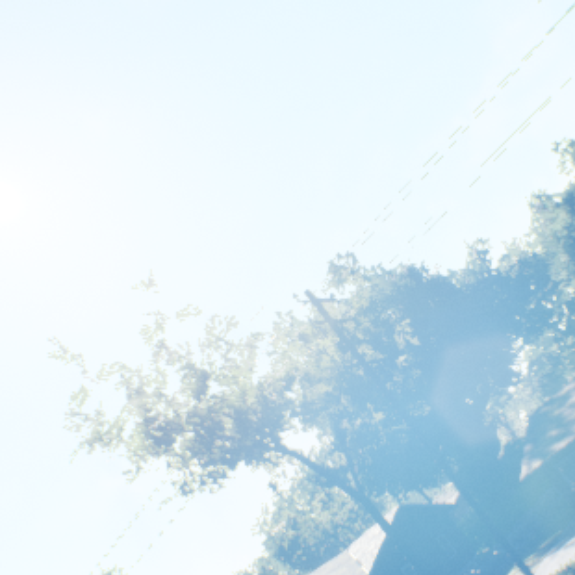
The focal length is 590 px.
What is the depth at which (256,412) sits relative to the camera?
27.0 meters

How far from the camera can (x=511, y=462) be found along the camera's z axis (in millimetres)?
50897

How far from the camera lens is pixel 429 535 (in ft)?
121

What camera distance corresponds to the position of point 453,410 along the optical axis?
49339mm

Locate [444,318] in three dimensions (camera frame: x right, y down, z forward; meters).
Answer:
(14.99, 3.02, 54.21)

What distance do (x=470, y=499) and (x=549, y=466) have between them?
43.8 feet

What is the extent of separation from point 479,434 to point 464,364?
843 cm

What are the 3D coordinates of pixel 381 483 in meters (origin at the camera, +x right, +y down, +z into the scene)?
(9.49, 19.56, 56.46)

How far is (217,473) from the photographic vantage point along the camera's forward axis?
29.1 metres

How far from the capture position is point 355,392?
53168 millimetres

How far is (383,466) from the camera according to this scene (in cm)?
4734

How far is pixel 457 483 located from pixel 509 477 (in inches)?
1611

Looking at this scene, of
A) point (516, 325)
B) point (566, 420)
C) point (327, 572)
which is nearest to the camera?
point (566, 420)

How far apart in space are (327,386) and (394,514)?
1129cm

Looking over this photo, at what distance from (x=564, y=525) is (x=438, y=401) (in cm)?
2094

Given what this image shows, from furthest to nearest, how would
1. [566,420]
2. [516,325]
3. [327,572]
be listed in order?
[516,325]
[327,572]
[566,420]

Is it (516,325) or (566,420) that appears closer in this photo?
(566,420)

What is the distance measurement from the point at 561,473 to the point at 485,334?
113 feet

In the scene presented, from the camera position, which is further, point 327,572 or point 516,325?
point 516,325

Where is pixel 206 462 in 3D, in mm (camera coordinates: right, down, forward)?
(-3209, 7466, 25080)

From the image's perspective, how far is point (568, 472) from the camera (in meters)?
25.4

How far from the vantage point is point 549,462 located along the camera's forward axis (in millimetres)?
25921
